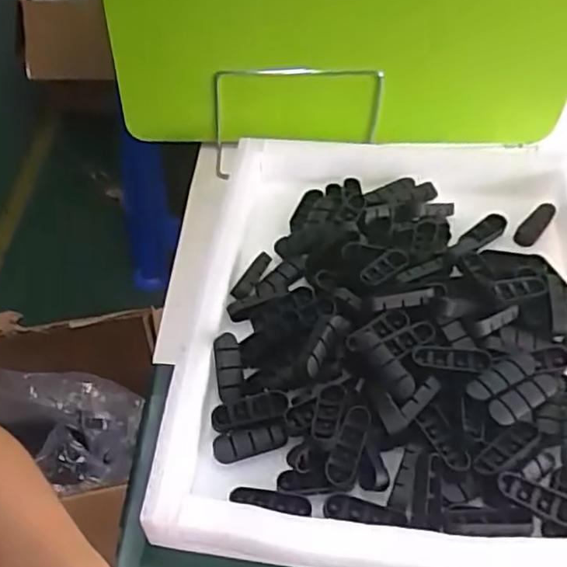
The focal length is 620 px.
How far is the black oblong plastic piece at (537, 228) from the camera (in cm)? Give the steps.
Edge pixels: (552, 204), (518, 246)
Physical size ≈ 4.2 cm
Size in the image = sqrt((552 - 518)^2 + (246 - 204)^2) = 54 px
Distance = focal length * physical size / size in the image = 620 * 4.2 / 54 = 48.2 cm
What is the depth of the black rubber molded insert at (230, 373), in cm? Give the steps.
Edge pixels: (223, 333), (233, 403)
Physical size ≈ 4.6 cm
Size in the image = sqrt((233 - 223)^2 + (403 - 333)^2) = 71 px
Distance = focal length * physical size / size in the image = 620 * 4.6 / 71 = 40.2 cm
